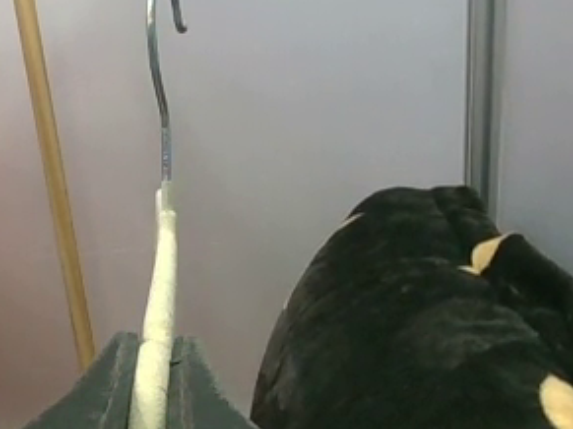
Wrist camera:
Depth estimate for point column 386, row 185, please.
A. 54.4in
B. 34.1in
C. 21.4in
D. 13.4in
B
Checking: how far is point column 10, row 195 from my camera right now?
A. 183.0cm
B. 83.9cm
B
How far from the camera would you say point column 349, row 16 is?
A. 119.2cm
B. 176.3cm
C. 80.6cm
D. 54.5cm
C
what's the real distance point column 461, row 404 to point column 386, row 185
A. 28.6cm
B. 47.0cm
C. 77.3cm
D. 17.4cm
B
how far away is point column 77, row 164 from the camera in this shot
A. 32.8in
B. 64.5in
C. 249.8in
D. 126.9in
A
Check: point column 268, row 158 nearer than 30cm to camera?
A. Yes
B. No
B
